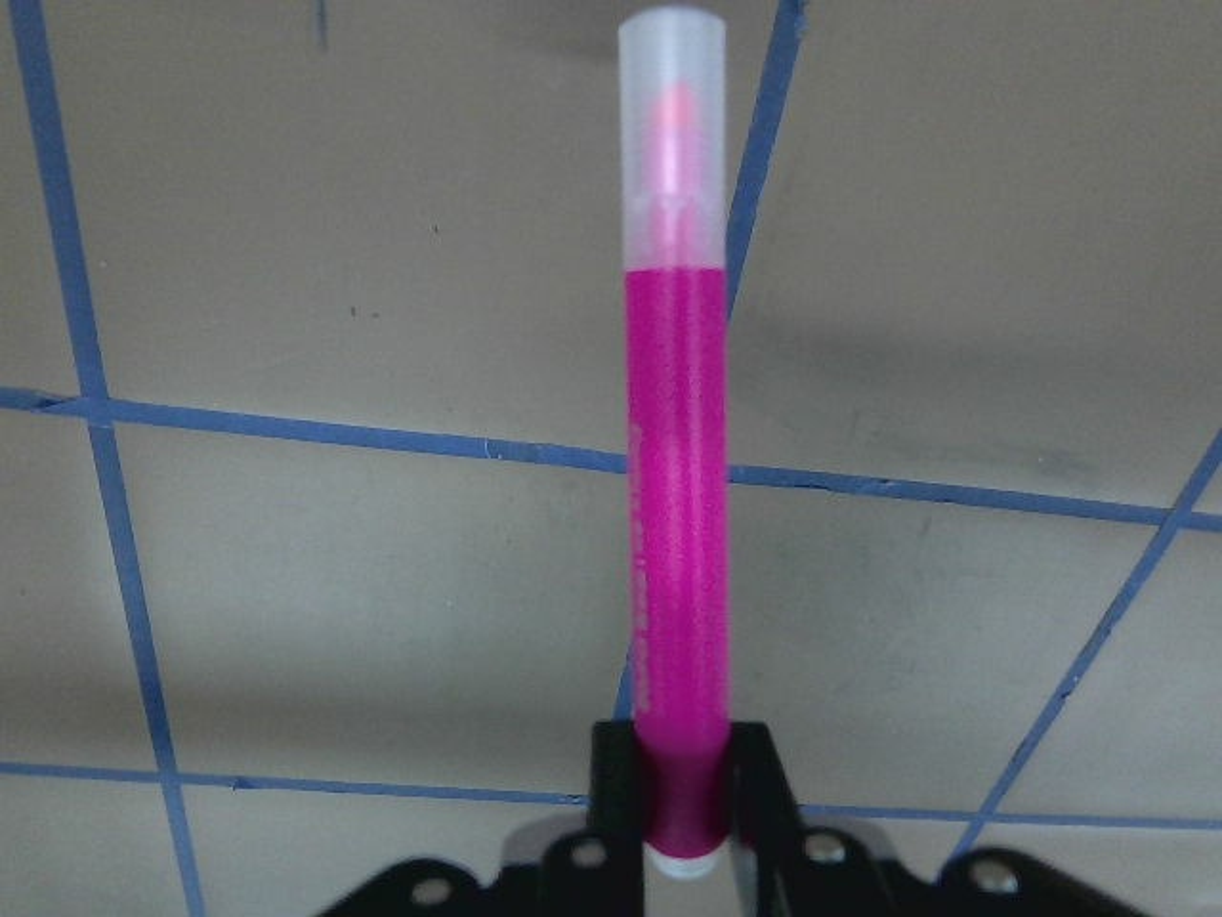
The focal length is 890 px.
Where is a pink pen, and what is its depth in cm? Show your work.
Pixel: (673, 46)
Opposite edges: (629, 442), (724, 441)
Size in the image = sqrt((724 - 629)**2 + (442 - 441)**2) = 95 px
Actual size ~ 1.5 cm
Depth = focal length * actual size / size in the image = 890 * 1.5 / 95 = 14.1 cm
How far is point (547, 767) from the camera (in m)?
0.499
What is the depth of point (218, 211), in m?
0.314
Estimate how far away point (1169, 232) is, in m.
0.337
